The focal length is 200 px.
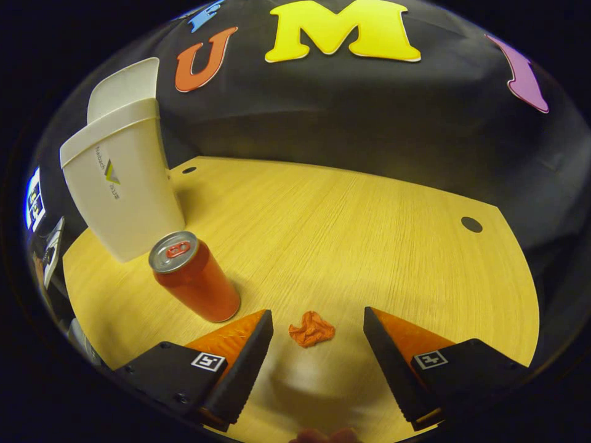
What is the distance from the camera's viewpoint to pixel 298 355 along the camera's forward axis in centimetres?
15.9

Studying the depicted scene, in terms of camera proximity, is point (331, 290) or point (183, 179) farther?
point (183, 179)

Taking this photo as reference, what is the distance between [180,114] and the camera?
521 mm

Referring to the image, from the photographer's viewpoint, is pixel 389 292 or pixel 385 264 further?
pixel 385 264

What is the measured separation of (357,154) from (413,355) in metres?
0.488

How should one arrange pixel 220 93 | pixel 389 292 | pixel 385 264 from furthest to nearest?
1. pixel 220 93
2. pixel 385 264
3. pixel 389 292

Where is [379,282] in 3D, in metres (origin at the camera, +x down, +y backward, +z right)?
(0.089, -0.228, 0.107)

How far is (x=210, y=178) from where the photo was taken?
53.2 cm

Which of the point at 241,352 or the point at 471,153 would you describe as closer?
the point at 241,352

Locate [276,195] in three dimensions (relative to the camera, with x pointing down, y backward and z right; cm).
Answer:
(-6.2, -41.6, -4.1)

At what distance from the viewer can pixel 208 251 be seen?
16.8 cm

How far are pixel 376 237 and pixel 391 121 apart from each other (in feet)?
0.975

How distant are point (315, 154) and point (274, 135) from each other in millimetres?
133

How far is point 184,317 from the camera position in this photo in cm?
19.6

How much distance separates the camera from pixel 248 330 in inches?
4.37

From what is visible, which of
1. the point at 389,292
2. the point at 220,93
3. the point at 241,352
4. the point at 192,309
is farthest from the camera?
the point at 220,93

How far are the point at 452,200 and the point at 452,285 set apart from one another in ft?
0.973

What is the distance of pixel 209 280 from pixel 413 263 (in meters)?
0.265

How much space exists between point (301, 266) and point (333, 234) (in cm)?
8.4

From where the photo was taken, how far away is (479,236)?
0.268m

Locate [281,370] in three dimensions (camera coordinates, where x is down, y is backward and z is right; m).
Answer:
(0.169, -0.145, -0.020)

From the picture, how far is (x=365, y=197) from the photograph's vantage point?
395 mm

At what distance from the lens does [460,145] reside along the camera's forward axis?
0.975 feet
